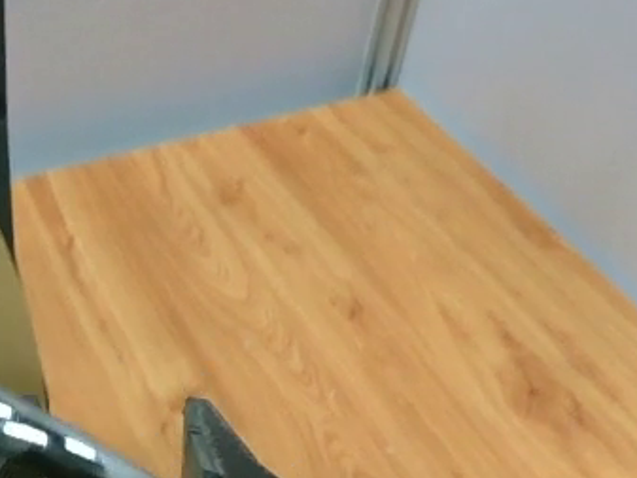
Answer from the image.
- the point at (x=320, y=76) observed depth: 998 mm.
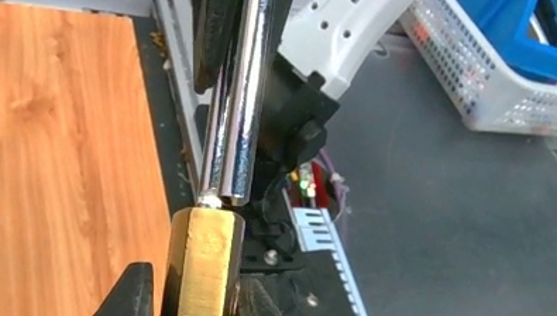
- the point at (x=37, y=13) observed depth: 645 mm.
